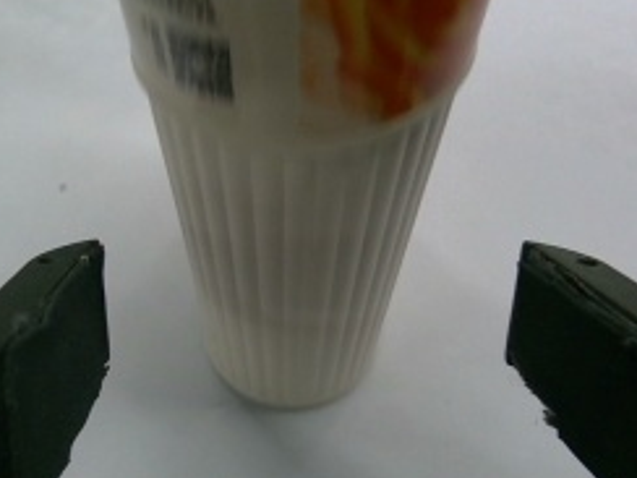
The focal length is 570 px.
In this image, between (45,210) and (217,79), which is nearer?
(217,79)

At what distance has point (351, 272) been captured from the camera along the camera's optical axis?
0.125m

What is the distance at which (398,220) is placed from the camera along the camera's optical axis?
0.400ft

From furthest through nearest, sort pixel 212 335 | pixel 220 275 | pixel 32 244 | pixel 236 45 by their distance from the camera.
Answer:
1. pixel 32 244
2. pixel 212 335
3. pixel 220 275
4. pixel 236 45

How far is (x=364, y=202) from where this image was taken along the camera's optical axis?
0.109m

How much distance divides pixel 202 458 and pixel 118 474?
0.024 meters

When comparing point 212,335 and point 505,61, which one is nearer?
point 212,335

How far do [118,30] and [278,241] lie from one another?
0.209m

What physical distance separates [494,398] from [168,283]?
11.0 cm

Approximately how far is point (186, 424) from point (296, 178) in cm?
9.9

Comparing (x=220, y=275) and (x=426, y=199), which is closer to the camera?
(x=220, y=275)

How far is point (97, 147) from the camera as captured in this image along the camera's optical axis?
0.225 metres

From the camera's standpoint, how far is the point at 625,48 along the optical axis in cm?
27.3

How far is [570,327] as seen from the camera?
0.275 ft

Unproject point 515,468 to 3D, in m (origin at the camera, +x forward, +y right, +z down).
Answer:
(0.165, 0.055, 0.065)

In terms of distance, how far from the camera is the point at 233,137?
9.4 cm

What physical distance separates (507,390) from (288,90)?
0.130m

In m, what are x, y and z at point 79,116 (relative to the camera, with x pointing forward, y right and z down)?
(0.235, -0.103, -0.053)

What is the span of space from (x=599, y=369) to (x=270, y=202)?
5.8 cm

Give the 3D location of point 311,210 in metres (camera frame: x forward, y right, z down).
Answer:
(0.106, -0.002, -0.005)

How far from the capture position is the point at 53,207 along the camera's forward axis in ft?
0.680

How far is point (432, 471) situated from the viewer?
0.163m

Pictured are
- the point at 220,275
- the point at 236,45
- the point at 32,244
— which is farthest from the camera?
the point at 32,244
